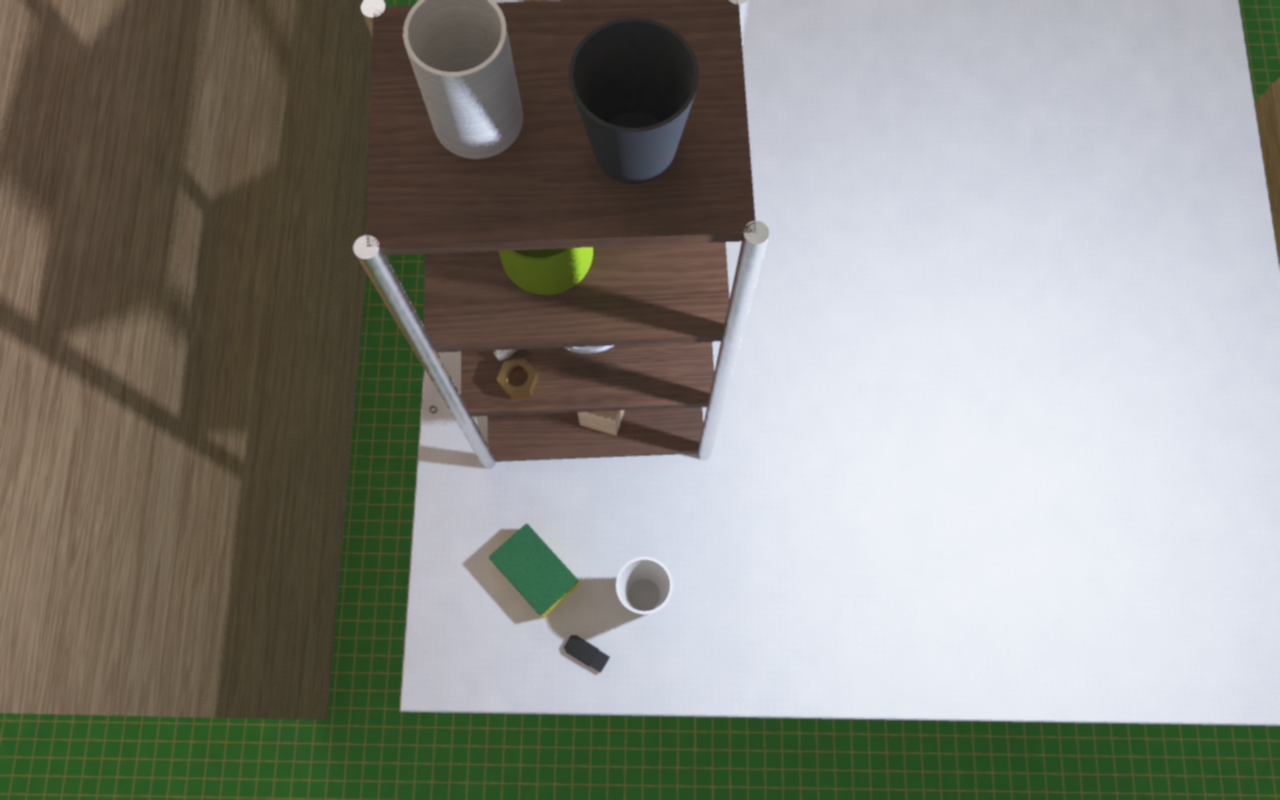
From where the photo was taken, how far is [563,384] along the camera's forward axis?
4.124 feet

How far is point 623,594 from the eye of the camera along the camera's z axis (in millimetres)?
1369

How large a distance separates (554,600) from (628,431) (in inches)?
9.43

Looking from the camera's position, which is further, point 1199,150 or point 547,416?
point 1199,150

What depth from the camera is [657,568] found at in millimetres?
1356

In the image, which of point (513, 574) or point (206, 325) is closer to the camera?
point (513, 574)

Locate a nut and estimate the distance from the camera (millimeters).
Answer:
(515, 367), 1248 millimeters

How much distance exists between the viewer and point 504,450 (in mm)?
1467

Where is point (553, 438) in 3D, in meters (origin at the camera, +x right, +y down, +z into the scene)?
(-0.113, 0.050, 1.471)

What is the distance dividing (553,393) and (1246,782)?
181.6 centimetres

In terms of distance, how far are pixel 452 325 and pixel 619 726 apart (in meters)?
1.449

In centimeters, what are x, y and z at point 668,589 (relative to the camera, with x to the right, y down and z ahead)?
(3.4, 22.4, 134.0)

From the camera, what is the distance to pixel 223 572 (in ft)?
5.615

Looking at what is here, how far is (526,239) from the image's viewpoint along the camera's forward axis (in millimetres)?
818

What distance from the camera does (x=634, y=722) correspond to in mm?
2287

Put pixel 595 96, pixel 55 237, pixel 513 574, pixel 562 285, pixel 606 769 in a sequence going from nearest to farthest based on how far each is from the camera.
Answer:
pixel 595 96, pixel 562 285, pixel 55 237, pixel 513 574, pixel 606 769

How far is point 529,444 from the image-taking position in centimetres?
146.9

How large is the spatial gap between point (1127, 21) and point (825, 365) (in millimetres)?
708
